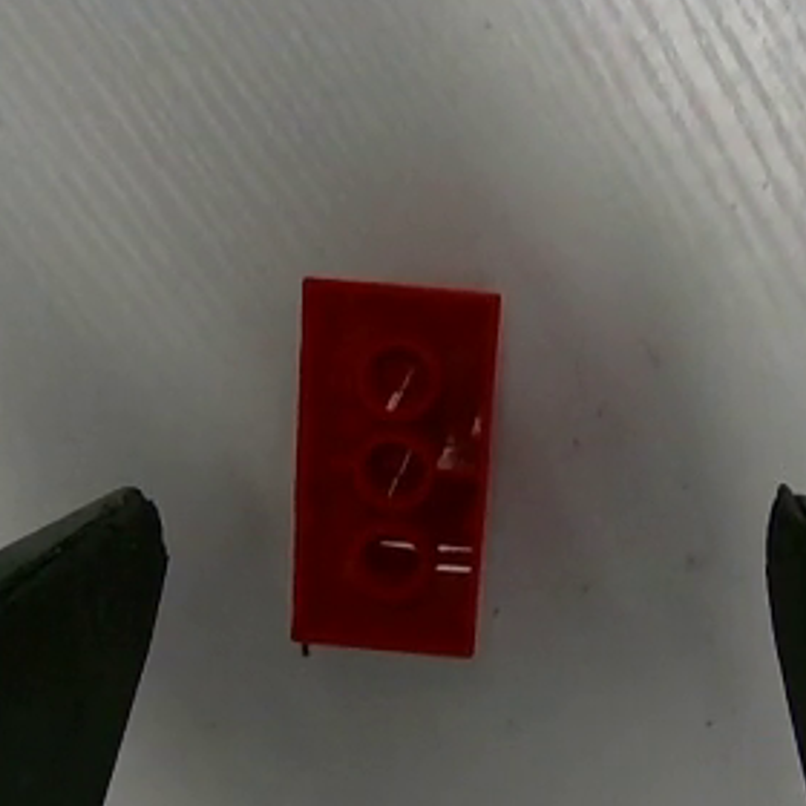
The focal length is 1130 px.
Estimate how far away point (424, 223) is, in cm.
19.8
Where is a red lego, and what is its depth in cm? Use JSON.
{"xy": [398, 361], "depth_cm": 18.3}
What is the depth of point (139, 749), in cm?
22.7
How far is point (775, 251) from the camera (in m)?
0.196
